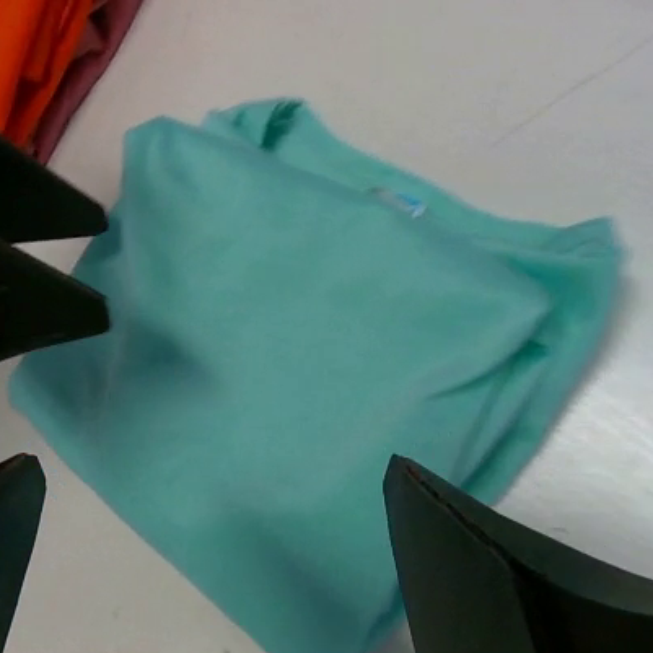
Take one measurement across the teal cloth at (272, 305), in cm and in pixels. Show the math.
Real span: about 22.9 cm
Opposite edges: (122, 182), (502, 494)
Span in the image = sqrt((502 - 122)^2 + (494 - 182)^2) = 492 px
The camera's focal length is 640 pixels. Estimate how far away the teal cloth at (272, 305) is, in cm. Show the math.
Depth = focal length * real span / span in the image = 640 * 22.9 / 492 = 29.8 cm
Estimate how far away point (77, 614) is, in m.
0.35
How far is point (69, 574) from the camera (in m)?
0.36
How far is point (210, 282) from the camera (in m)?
0.30
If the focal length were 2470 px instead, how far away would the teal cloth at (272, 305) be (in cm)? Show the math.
Depth = focal length * real span / span in the image = 2470 * 22.9 / 492 = 115.0 cm
